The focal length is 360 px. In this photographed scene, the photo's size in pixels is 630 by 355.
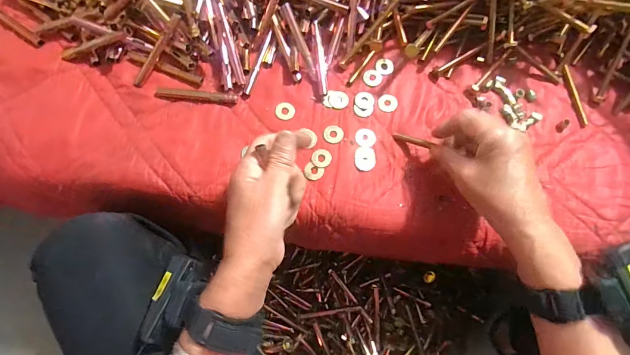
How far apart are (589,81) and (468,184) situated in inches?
10.51

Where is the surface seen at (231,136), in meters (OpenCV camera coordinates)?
(-0.092, -0.045, 0.399)

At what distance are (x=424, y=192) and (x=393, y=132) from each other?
3.01 inches

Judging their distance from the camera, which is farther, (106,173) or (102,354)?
(106,173)

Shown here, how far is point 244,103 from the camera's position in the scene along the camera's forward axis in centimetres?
41.2

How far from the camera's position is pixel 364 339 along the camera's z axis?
573mm

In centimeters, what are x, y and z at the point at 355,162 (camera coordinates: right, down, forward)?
(4.5, -1.7, 39.6)

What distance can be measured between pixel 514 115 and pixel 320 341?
1.390 ft

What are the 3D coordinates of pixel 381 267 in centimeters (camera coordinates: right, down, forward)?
(11.5, 15.6, 62.7)

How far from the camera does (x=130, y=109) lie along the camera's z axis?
39.5cm

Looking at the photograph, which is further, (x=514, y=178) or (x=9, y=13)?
(x=9, y=13)

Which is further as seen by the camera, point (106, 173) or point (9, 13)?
point (9, 13)

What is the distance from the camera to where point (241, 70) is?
0.410m

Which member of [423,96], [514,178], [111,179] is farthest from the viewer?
[423,96]

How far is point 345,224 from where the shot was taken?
38.6 centimetres

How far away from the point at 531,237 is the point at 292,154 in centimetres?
20.4

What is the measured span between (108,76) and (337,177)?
283mm

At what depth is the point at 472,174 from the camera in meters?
0.314

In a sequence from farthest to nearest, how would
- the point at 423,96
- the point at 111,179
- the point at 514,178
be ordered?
the point at 423,96
the point at 111,179
the point at 514,178

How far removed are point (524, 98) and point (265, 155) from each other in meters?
0.326

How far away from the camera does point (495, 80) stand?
0.430 meters

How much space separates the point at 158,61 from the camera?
15.90 inches

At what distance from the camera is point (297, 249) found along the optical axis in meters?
0.652
